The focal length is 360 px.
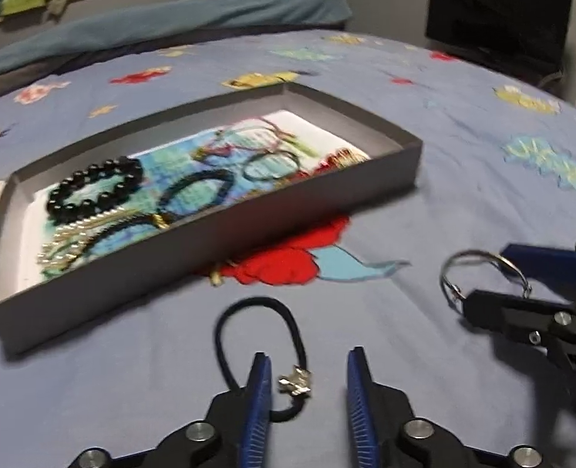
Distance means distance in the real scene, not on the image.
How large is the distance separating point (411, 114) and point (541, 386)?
348 mm

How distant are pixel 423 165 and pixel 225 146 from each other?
17.3 centimetres

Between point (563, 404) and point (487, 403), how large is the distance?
4.1 cm

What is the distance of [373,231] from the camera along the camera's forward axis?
21.3cm

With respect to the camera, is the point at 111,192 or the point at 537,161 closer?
the point at 111,192

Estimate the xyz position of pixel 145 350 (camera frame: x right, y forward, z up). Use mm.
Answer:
(-66, 150, -51)

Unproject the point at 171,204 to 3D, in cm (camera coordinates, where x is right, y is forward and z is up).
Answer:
(-8.3, 24.8, 2.2)

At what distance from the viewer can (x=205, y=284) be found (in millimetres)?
183

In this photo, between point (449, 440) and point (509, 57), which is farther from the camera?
point (509, 57)

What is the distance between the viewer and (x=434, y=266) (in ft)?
0.61

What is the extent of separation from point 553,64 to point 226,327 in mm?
1511

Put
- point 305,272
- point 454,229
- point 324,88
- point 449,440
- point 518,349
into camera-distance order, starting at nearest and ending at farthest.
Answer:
point 449,440 → point 518,349 → point 305,272 → point 454,229 → point 324,88

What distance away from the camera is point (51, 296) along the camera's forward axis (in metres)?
0.15

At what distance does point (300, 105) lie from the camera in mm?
358

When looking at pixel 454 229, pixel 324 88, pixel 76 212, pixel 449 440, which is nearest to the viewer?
pixel 449 440

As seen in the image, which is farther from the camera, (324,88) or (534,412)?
(324,88)

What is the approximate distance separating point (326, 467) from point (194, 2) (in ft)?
4.11

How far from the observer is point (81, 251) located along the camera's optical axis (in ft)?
0.69

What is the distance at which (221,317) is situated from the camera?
16.2 cm

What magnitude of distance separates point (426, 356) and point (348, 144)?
21.6 cm

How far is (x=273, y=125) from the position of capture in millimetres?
346

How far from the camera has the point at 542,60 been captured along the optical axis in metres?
1.04

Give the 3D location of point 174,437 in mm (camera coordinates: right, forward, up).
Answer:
(-27, 71, -46)
